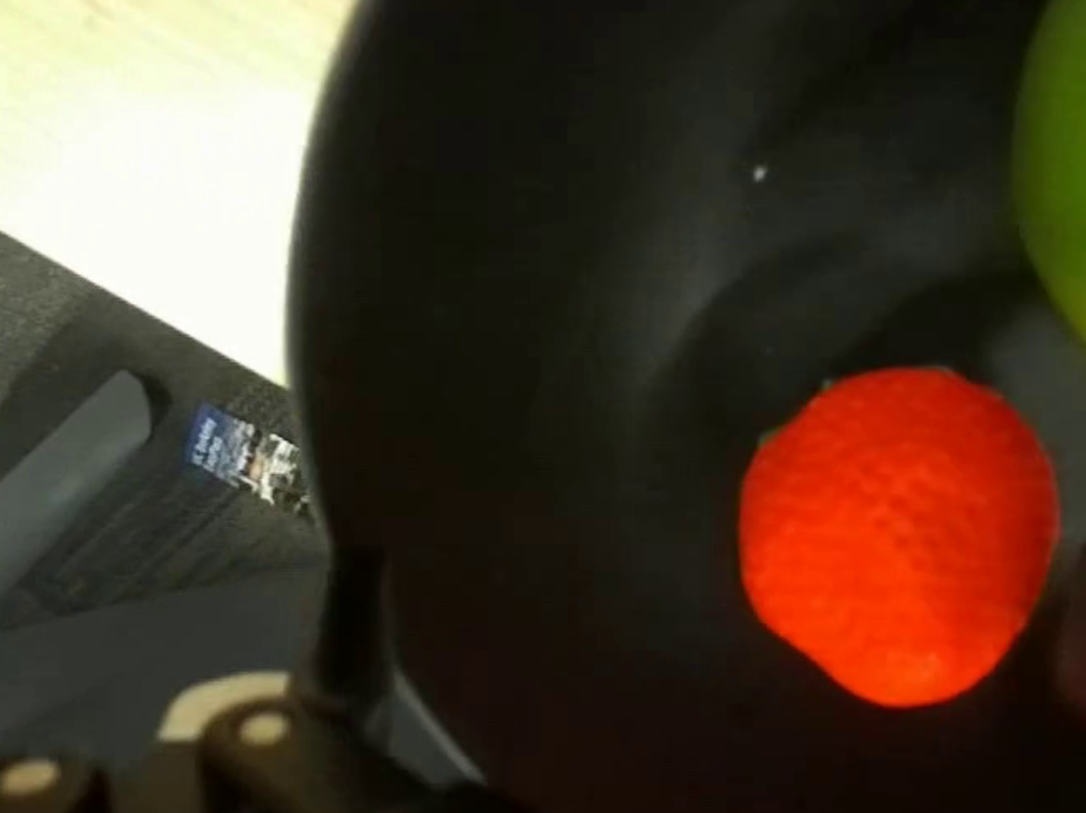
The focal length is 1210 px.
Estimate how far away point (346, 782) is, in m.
0.106
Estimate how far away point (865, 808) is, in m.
0.180
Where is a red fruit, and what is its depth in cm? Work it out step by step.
Location: (898, 496)
Opposite edges: (802, 653), (1002, 399)
Apparent size = √((1002 - 802)² + (653 - 399)²) = 323 px
Real size ≈ 4.6 cm
Distance = focal length × real size / apparent size = 1210 × 4.6 / 323 = 17.2 cm
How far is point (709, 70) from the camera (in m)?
0.158
